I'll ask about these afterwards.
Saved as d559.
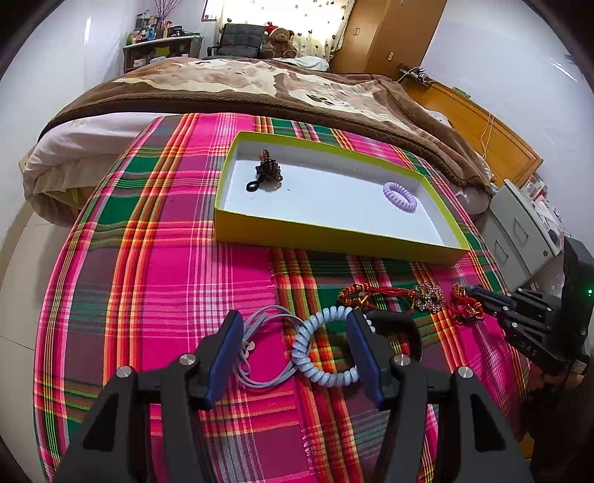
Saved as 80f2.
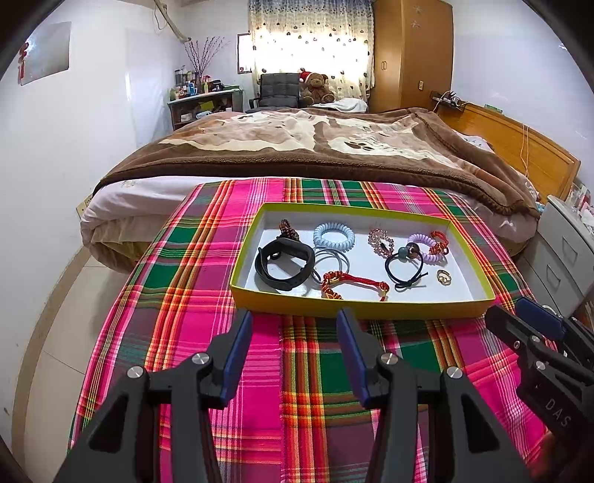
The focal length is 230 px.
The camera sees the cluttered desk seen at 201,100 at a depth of 189.8 cm.
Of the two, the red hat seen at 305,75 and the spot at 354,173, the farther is the red hat seen at 305,75.
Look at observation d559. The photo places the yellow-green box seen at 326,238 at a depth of 17.8 cm.
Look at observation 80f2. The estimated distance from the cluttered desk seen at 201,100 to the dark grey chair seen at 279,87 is 85.0 cm.
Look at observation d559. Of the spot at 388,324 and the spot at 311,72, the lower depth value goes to the spot at 388,324.
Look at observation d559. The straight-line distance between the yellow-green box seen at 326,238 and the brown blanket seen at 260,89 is 75.2 cm.
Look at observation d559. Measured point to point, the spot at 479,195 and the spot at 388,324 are 88.8 cm apart.
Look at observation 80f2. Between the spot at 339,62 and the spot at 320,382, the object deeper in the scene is the spot at 339,62.
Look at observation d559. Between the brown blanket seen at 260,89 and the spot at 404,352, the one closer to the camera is the spot at 404,352.
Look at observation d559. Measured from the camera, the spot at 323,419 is 11.6 cm away.
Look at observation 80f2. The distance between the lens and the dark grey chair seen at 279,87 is 192.9 cm.
